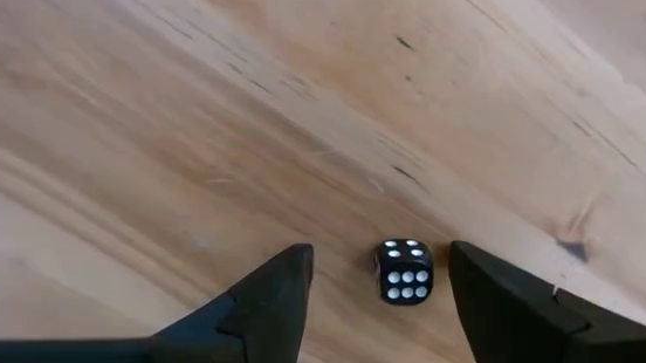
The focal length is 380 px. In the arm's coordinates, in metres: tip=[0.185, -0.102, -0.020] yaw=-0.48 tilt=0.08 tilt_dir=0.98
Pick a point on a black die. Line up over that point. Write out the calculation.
Black die: pixel (403, 271)
Where the gripper would land: (385, 254)
Gap right in the picture ≈ 0.004 m
Gap up in the picture ≈ -0.001 m
Picture right, in the arm's axes = (cos(yaw), sin(yaw)) = (cos(-0.48), sin(-0.48)) = (0.887, -0.462)
Picture up, in the arm's axes = (-sin(yaw), cos(yaw)) = (0.462, 0.887)
Move = gap right × picture right + gap up × picture up = 0.004 × (0.887, -0.462) + (-0.001) × (0.462, 0.887) = (0.003, -0.003) m
New position = tip + move = (0.185, -0.102) + (0.003, -0.003) = (0.188, -0.105) m
Length of the move = √(0.003² + (-0.003)²) = 0.004 m
Lined up before moving (within 0.02 m)? 0.004 < 0.02, so yes
